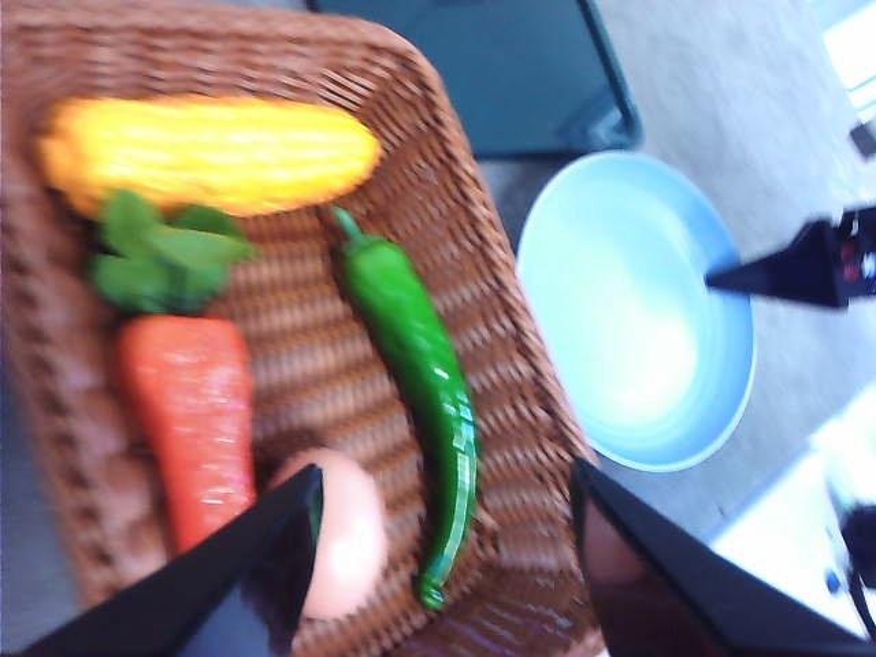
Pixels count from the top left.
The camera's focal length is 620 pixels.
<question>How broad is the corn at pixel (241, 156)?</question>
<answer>I'd estimate 4.1 cm.</answer>
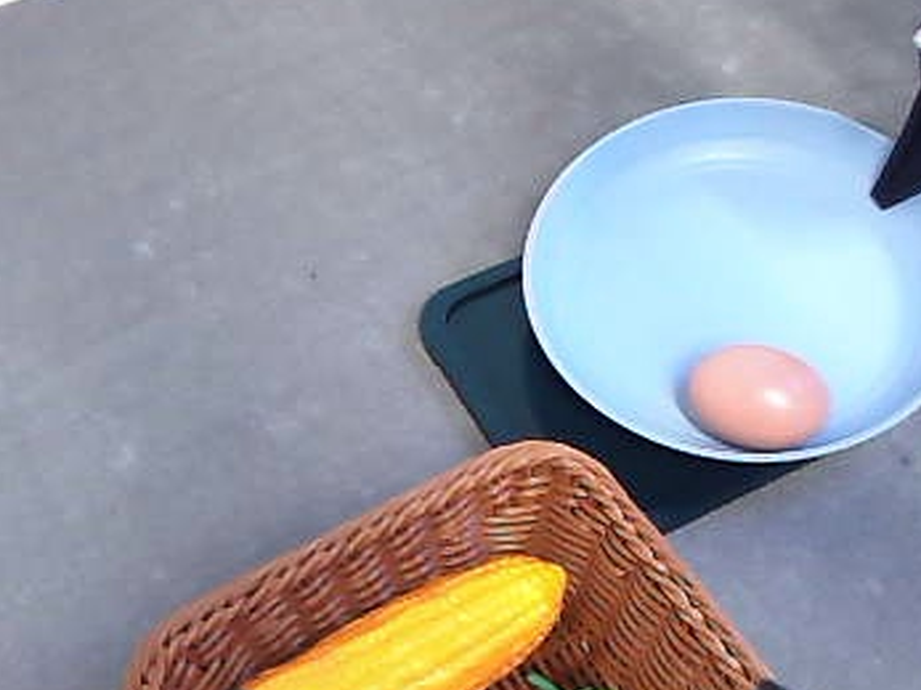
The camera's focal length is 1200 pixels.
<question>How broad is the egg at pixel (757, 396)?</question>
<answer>I'd estimate 6.2 cm.</answer>
